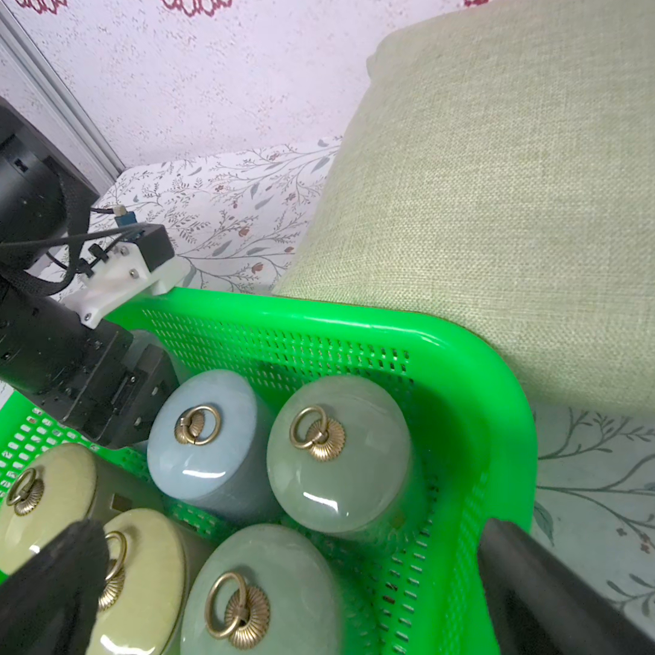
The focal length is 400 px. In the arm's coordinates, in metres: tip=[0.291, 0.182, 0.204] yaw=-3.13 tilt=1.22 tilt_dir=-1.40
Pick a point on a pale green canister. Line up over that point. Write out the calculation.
Pale green canister: pixel (262, 608)
Going straight down, the gripper lands at: (428, 639)
Offset right in the image ≈ -0.055 m
Offset up in the image ≈ 0.003 m
Image right, in the arm's axes = (cos(yaw), sin(yaw)) = (cos(-3.13), sin(-3.13)) = (-1.000, -0.012)
Image up, in the arm's axes = (-sin(yaw), cos(yaw)) = (0.012, -1.000)
Move = offset right * image right + offset up * image up = -0.055 * (-1.000, -0.012) + 0.003 * (0.012, -1.000) = (0.055, -0.002) m
New position = tip + move = (0.291, 0.182) + (0.055, -0.002) = (0.346, 0.180) m
Distance to move = sqrt(0.055^2 + (-0.002)^2) = 0.055 m
Lined up before the move (within 0.02 m)? 0.055 >= 0.02, so no
